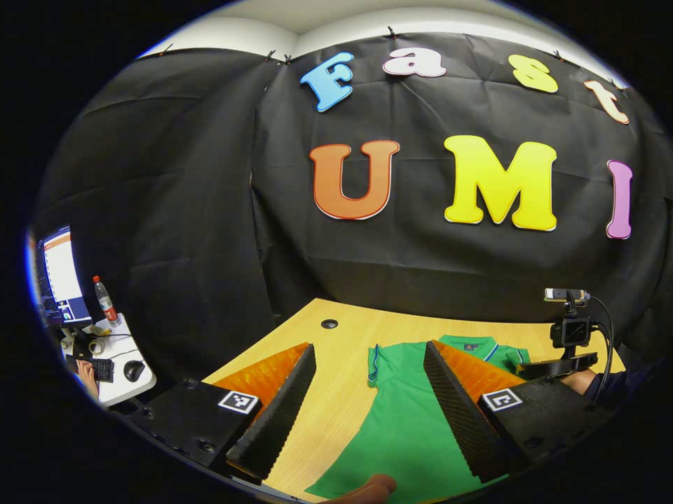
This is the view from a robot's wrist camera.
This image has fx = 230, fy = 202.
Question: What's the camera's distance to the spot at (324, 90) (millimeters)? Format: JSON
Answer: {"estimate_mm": 701}

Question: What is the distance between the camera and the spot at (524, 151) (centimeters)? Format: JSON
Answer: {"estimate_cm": 41.6}

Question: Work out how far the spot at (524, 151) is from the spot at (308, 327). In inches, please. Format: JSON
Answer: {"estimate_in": 35.1}

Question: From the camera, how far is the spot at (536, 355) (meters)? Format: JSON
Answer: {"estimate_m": 0.338}

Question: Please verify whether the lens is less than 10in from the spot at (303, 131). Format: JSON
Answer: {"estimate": false}

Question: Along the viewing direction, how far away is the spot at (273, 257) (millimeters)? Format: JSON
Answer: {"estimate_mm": 895}

